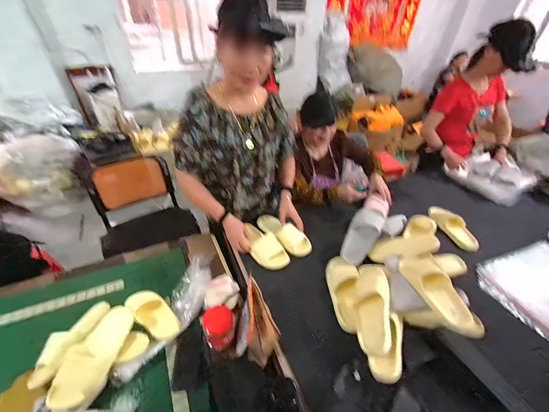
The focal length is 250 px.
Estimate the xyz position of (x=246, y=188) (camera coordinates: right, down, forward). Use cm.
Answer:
(-11.2, -7.0, 103.1)

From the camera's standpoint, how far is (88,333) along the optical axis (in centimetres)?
71.7

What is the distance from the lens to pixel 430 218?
1100 millimetres

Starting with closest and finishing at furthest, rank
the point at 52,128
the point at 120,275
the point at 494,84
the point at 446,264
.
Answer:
the point at 446,264 → the point at 120,275 → the point at 494,84 → the point at 52,128

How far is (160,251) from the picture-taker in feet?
3.877

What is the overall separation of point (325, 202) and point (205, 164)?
1.961 ft

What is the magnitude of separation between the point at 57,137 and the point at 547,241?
10.995 feet

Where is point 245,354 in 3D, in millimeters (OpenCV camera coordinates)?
(-89, 450, 761)

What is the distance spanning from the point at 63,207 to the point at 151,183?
0.699 m

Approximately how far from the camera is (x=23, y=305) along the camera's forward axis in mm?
872

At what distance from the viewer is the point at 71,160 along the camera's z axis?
7.458ft

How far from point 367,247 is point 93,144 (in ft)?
8.079

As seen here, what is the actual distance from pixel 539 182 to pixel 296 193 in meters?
1.232

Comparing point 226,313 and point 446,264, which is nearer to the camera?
point 226,313

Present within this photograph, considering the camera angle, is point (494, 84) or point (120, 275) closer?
point (120, 275)

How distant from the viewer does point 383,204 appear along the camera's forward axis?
1.176m

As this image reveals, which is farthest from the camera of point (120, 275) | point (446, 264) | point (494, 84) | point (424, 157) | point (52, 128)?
point (52, 128)

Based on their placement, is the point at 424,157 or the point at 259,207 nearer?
the point at 259,207

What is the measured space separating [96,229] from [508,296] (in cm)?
252.5

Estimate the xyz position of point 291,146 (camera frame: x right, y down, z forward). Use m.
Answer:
(0.075, -0.260, 1.111)

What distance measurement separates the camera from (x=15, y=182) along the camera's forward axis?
77.82 inches

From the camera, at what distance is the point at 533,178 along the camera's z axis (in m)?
1.314

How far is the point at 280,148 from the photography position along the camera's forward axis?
1.057 meters
